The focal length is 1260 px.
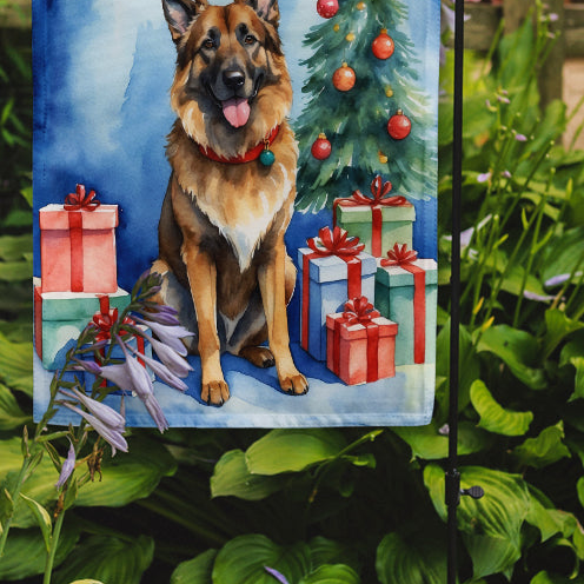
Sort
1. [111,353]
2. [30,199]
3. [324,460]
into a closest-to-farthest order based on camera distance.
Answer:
[111,353], [324,460], [30,199]

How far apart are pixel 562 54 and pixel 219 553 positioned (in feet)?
6.71

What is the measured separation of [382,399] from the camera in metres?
1.97

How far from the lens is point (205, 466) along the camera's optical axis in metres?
2.62

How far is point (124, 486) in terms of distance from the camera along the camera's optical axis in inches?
89.0

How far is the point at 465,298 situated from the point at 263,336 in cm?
81

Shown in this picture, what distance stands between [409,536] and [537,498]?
0.25 meters

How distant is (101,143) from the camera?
1894 mm

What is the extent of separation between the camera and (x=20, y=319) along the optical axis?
3144 mm

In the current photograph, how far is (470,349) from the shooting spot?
96.2 inches

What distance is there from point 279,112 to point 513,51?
61.3 inches

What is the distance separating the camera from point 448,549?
2109 millimetres

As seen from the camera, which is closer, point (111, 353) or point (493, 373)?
point (111, 353)

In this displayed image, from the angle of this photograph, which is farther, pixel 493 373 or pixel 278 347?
pixel 493 373

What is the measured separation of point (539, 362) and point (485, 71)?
1.26m

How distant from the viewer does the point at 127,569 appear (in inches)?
90.1

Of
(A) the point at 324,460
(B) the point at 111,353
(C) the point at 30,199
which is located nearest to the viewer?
(B) the point at 111,353

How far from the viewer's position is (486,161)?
2.91 meters

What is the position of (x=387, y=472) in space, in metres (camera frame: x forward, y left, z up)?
(2.49, -0.19, -0.36)

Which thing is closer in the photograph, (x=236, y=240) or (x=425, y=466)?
(x=236, y=240)

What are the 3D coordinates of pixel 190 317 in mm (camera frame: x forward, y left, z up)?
(1983, 161, -40)

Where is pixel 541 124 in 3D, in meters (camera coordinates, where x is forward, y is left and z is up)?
(3.00, -0.58, 0.39)

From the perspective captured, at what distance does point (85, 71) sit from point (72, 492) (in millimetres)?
628
